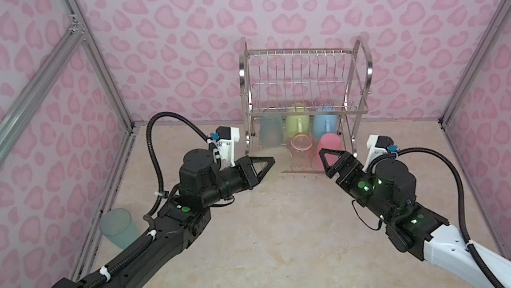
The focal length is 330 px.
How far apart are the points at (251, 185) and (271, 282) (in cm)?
33.4
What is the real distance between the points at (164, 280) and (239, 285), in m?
0.199
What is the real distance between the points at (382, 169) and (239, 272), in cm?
49.6
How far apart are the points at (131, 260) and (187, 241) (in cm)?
12.1
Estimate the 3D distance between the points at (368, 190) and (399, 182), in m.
0.100
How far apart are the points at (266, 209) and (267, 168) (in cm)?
29.5
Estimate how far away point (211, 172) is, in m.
0.622
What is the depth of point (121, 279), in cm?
45.8
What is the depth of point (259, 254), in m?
0.911
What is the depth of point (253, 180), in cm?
68.4
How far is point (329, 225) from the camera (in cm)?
96.0
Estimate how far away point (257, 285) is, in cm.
86.0
